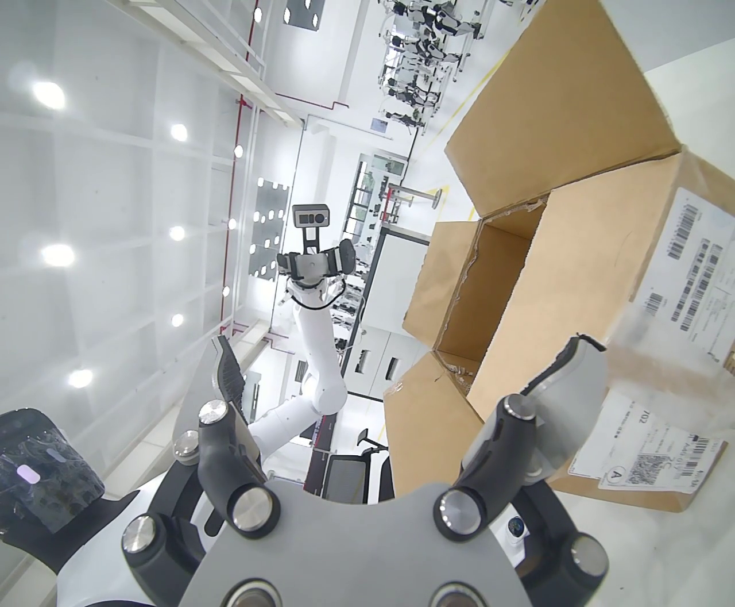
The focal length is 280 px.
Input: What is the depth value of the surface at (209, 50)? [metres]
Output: approx. 2.97 m
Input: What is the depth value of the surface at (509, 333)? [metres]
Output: approx. 0.27 m
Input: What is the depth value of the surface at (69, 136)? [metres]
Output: approx. 2.44 m
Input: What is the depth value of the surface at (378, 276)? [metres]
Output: approx. 0.97 m
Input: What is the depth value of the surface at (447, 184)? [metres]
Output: approx. 3.09 m
